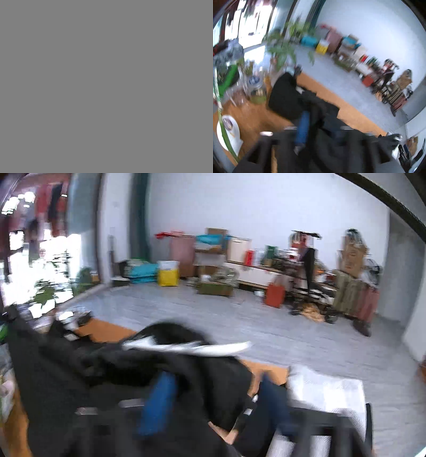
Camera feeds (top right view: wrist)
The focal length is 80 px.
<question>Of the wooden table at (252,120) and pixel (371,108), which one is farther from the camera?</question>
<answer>Pixel (371,108)</answer>
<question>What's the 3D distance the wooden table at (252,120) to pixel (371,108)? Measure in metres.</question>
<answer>Approx. 1.725 metres</answer>
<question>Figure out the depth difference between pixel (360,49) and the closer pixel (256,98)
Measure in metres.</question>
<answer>Approx. 1.473 metres</answer>
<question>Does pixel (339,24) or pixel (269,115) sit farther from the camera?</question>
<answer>Pixel (339,24)</answer>
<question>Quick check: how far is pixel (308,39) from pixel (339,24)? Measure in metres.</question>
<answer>Approx. 1.067 metres</answer>
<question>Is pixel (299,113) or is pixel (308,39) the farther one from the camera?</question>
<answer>Pixel (308,39)</answer>
